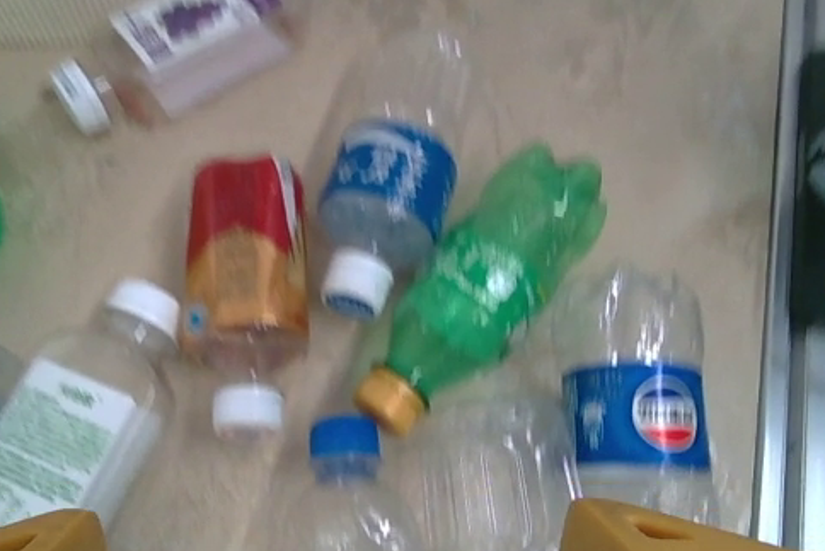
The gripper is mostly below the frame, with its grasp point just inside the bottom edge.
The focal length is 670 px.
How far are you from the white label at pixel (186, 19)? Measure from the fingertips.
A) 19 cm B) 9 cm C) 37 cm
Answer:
C
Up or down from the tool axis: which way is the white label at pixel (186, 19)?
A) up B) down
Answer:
A
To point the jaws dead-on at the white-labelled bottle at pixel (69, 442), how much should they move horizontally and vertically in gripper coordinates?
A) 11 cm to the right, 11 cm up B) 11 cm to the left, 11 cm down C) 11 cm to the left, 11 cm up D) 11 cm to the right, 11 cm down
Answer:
B
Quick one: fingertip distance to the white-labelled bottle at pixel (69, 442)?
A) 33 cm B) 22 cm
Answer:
B
